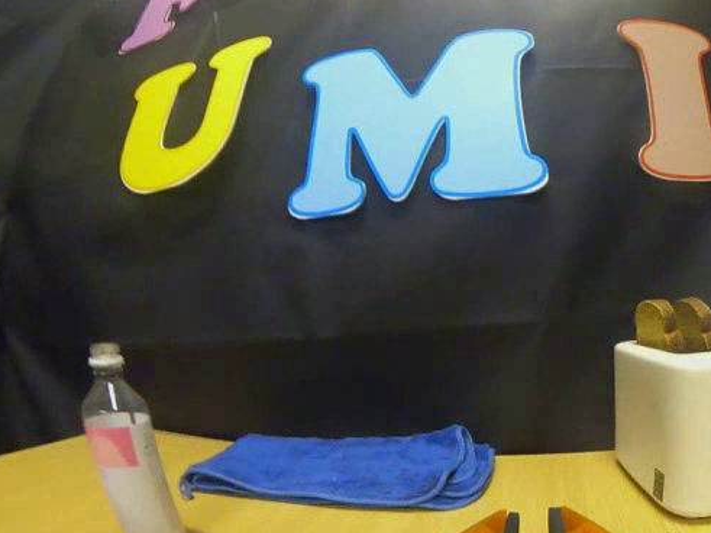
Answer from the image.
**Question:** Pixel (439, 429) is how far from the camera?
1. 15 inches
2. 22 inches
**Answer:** 2.

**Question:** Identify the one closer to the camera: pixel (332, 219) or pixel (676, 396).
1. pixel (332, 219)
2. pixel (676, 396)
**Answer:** 2.

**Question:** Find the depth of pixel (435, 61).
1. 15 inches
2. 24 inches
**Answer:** 2.

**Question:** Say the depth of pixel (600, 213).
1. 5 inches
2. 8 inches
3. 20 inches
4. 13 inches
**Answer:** 3.

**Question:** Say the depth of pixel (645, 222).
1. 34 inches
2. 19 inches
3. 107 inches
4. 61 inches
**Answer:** 2.

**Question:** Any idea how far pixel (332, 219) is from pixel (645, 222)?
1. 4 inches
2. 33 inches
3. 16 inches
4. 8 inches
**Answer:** 3.

